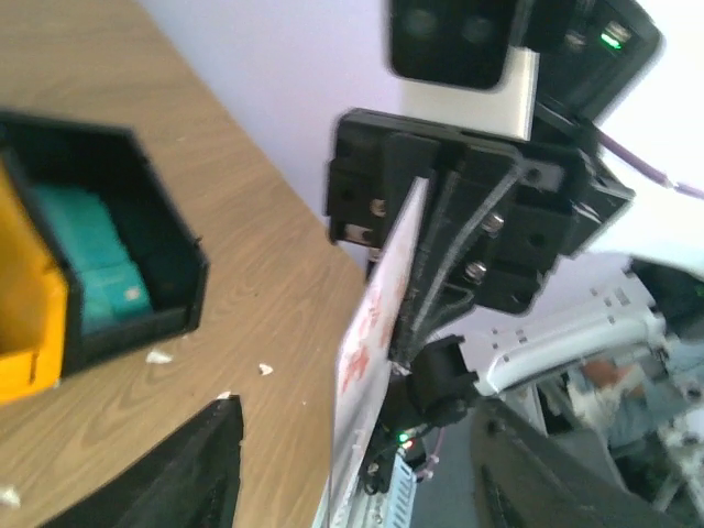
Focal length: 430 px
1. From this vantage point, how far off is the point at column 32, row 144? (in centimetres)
31.8cm
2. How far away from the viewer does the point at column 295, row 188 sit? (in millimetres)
735mm
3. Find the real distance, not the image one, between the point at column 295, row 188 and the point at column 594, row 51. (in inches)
22.9in
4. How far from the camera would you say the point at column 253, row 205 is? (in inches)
23.9in
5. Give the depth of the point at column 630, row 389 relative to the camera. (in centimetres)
134.1cm
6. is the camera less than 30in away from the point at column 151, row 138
Yes
